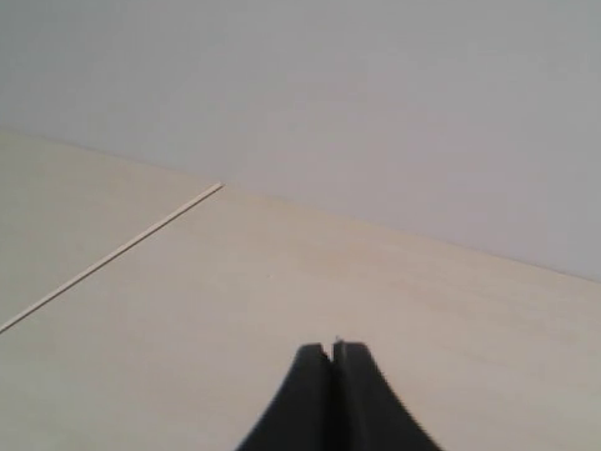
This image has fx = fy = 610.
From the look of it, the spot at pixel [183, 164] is 29.4 inches from the camera.
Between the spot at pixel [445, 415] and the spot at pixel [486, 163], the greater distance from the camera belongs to the spot at pixel [486, 163].
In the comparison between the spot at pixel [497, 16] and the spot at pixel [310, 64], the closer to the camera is the spot at pixel [497, 16].
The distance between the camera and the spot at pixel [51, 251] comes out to 22.1 inches.
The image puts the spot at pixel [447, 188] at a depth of 25.3 inches.
